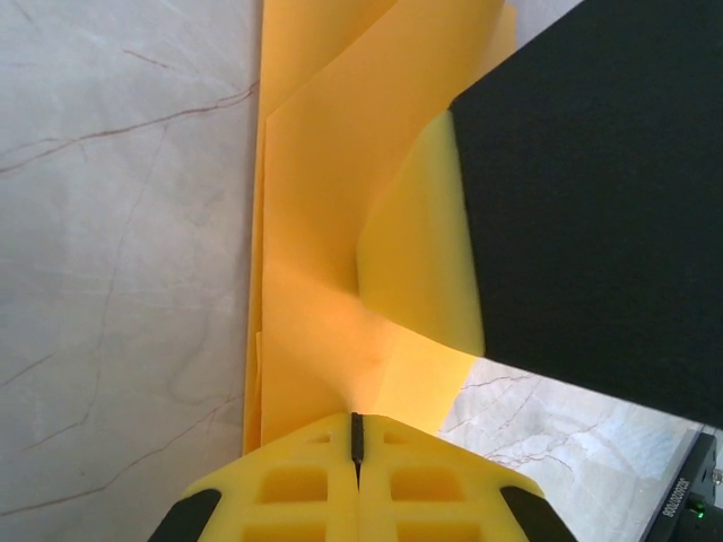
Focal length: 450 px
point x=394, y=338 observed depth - 10.8 centimetres.
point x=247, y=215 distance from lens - 8.6 centimetres.
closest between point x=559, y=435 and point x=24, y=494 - Point x=24, y=494.
